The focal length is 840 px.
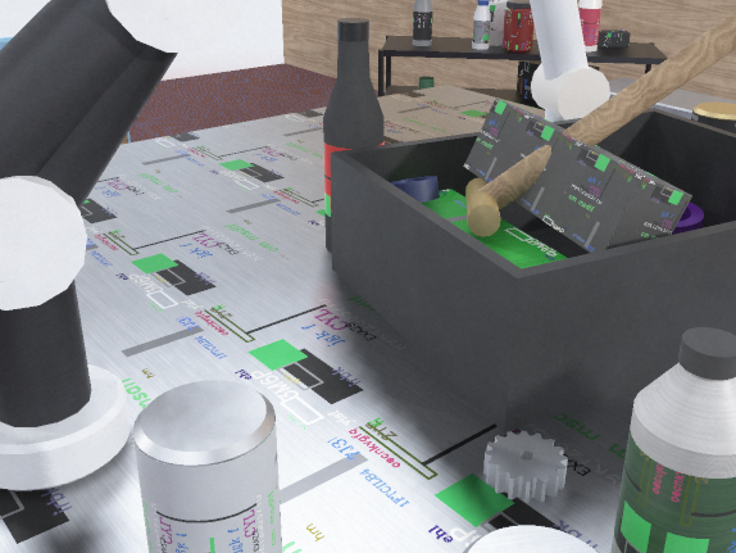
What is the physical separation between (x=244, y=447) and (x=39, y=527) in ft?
0.66

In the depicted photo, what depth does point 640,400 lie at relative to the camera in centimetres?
44.0

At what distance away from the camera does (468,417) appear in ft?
1.99

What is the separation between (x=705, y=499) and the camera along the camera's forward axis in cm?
41.8

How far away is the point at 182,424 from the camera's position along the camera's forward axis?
0.39 metres

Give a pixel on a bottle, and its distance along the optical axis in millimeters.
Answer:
(689, 475), 415 millimeters

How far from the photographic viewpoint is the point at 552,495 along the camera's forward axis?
1.738 feet

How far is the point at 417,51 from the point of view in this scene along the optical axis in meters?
2.18

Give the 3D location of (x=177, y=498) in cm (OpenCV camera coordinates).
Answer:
(-8.5, 9.9, 38.2)

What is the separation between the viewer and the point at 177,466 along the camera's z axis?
0.37 metres

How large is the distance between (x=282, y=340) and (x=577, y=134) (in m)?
0.30

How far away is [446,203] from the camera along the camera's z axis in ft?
2.58

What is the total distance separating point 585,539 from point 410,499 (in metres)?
0.11

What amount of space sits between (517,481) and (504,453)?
2.4 centimetres

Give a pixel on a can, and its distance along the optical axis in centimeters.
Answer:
(212, 510), 38.5 centimeters

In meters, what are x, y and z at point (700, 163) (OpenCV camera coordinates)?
(0.353, -0.120, 0.880)
